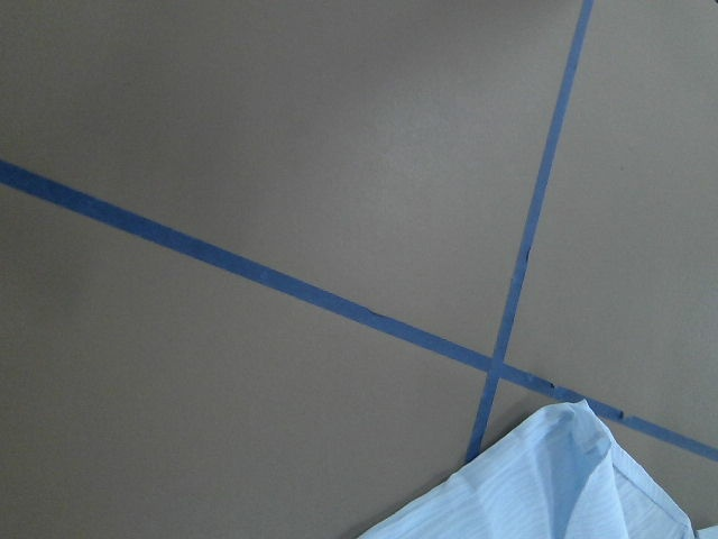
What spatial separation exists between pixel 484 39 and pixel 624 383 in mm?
268

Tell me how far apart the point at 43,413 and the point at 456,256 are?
0.237 m

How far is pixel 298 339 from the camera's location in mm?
282

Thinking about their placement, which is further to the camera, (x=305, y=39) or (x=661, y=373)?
(x=661, y=373)

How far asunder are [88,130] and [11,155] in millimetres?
34

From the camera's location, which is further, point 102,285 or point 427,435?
point 427,435

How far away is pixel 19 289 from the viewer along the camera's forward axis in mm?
229

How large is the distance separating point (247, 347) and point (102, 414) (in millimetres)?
73

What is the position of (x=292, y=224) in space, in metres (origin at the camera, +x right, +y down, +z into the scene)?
(-0.037, -0.027, 0.287)

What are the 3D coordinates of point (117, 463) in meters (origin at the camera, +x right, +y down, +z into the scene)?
(-0.113, 0.089, 0.242)

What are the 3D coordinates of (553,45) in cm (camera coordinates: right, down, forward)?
(14.4, -16.8, 38.5)

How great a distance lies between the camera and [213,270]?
10.49 inches

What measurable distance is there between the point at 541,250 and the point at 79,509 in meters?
0.310

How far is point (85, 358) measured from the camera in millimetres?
239

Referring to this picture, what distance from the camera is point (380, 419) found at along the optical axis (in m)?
0.300

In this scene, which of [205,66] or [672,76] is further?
[672,76]

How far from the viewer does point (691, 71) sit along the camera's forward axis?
0.457 m

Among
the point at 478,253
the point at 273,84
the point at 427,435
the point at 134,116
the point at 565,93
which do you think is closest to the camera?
the point at 134,116

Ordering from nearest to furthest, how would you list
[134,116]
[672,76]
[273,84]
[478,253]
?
[134,116] < [273,84] < [478,253] < [672,76]

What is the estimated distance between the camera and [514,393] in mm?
344

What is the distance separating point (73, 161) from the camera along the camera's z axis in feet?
0.802

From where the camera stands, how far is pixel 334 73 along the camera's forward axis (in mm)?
307

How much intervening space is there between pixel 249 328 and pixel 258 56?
149 millimetres
